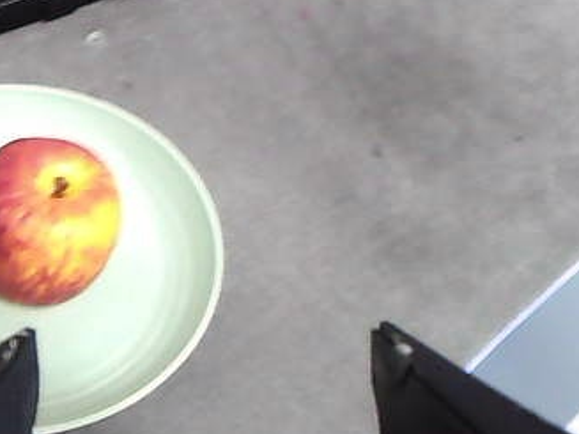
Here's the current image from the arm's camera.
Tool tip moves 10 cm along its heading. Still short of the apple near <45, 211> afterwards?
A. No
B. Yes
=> B.
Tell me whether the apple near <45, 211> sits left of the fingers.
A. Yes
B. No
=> A.
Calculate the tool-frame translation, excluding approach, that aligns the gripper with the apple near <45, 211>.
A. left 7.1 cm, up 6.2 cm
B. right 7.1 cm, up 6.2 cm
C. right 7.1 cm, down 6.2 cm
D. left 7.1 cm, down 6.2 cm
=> D.
